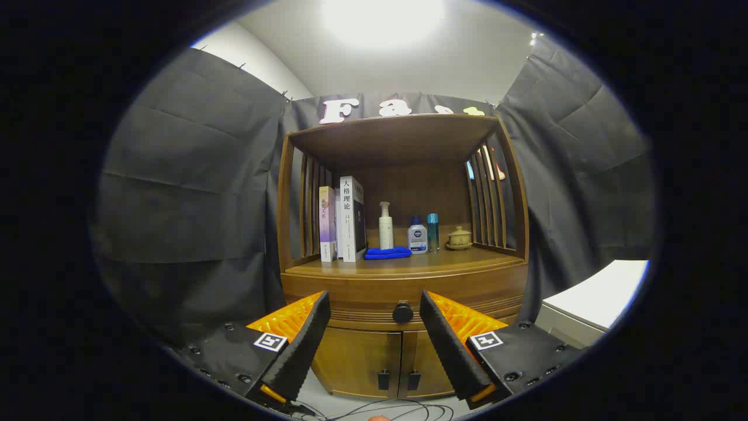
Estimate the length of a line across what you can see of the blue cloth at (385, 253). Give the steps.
True size ≈ 12.8 cm
Edges: (365, 254), (410, 252)
Size in the image = √((410 − 365)² + (254 − 252)²) = 45 px
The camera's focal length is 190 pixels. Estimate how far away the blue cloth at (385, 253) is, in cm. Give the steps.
Distance from the camera = focal length × true size / size in the image = 190 × 12.8 / 45 = 54.0 cm
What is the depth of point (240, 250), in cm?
70.0
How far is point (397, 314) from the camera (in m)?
0.286
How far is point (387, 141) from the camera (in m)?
0.504
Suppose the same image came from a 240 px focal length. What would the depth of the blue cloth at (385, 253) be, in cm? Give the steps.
Distance from the camera = focal length × true size / size in the image = 240 × 12.8 / 45 = 68.3 cm
